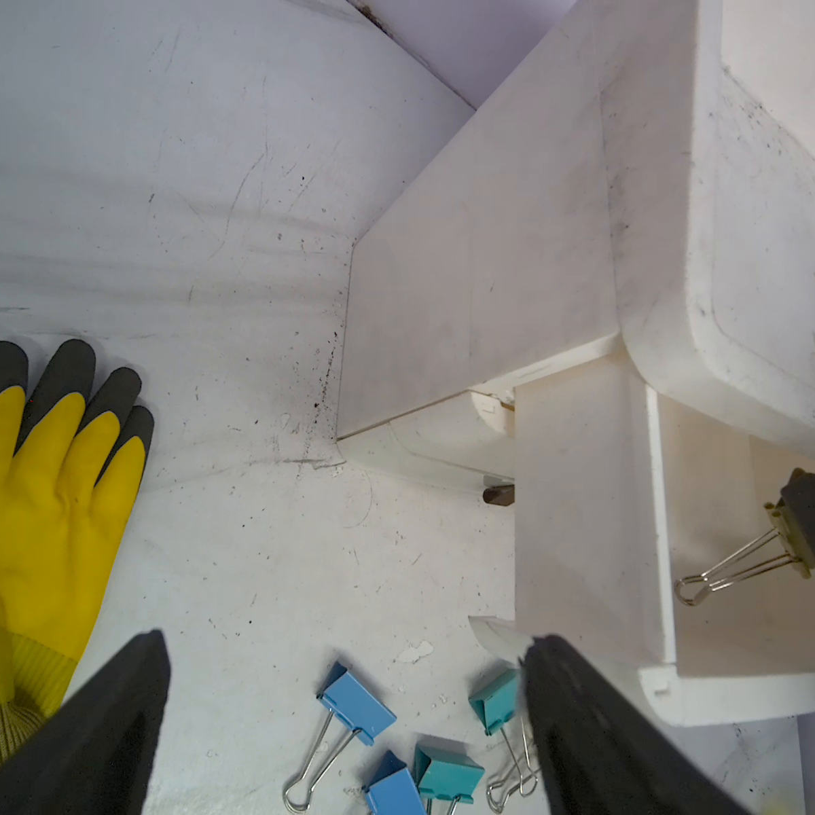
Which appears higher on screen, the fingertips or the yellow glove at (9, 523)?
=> The yellow glove at (9, 523)
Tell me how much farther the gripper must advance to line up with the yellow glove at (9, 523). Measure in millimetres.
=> 119 millimetres
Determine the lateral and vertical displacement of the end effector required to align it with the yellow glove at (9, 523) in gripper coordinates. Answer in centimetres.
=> Left: 17.6 centimetres / down: 6.9 centimetres
